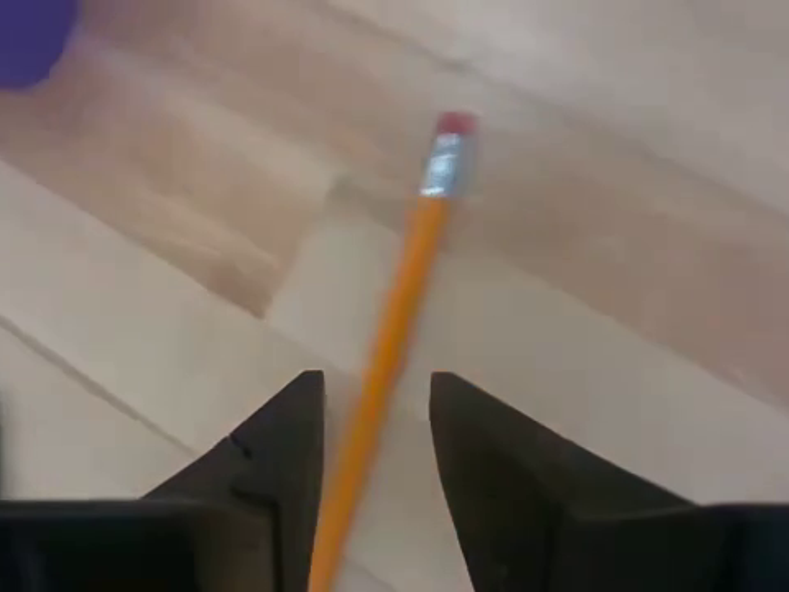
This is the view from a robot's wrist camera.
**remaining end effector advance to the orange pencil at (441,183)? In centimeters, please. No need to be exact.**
4 cm

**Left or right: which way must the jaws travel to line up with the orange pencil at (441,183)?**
Right

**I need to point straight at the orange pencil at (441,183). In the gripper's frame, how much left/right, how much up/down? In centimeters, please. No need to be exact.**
2 cm to the right, 4 cm up

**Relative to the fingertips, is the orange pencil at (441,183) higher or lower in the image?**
Higher

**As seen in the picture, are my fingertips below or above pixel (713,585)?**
Above

